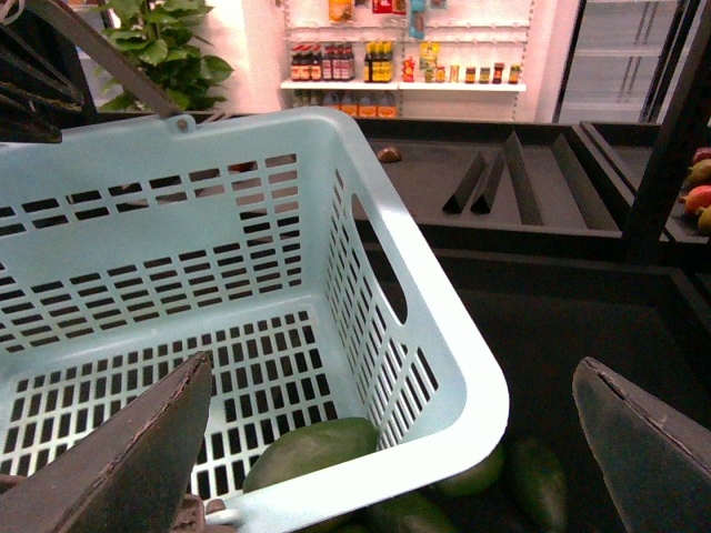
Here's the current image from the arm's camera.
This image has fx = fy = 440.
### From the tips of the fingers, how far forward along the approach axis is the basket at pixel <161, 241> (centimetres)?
25.5cm.

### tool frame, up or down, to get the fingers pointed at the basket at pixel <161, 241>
Down.

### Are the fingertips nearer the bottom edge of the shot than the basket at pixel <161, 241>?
Yes.

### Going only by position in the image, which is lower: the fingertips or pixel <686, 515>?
Pixel <686, 515>.

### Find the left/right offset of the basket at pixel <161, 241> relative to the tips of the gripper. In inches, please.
6.7in to the left.

